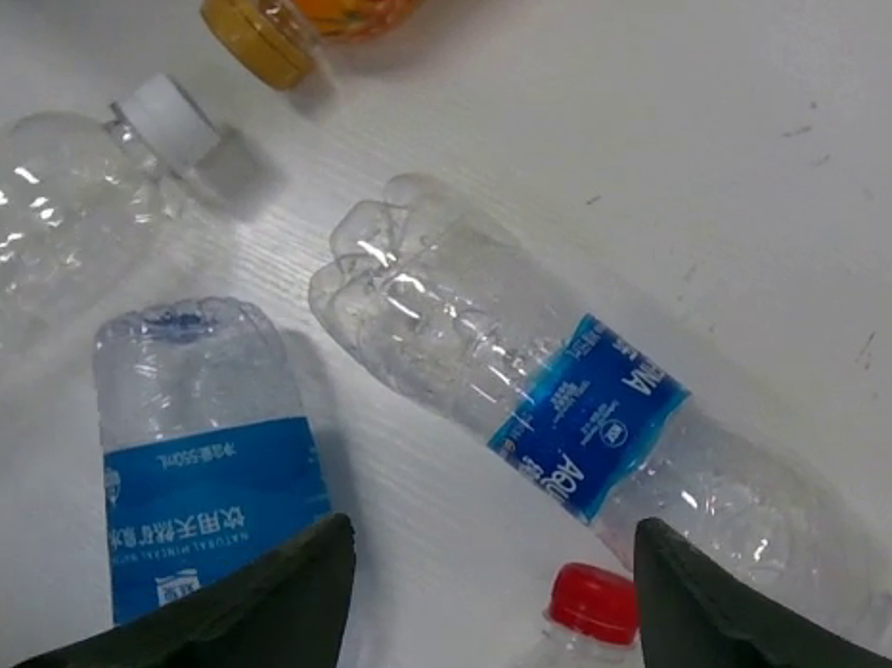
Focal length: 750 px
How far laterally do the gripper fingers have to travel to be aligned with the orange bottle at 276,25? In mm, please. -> left by 84
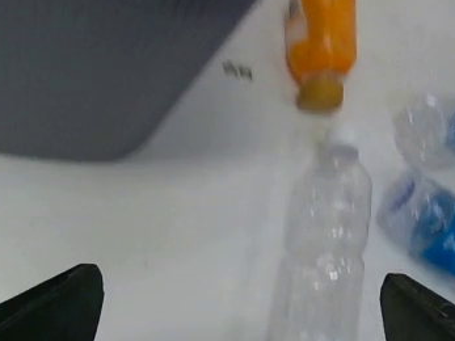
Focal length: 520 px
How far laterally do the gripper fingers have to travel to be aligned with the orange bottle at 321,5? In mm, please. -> right by 58
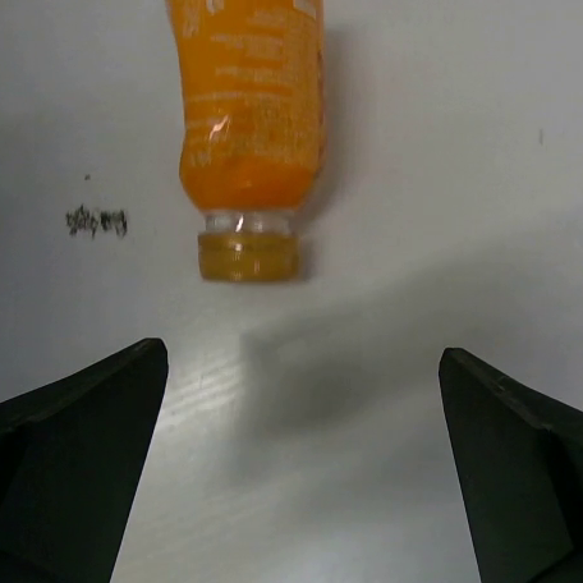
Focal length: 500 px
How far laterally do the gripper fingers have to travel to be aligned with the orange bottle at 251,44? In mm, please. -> left by 19
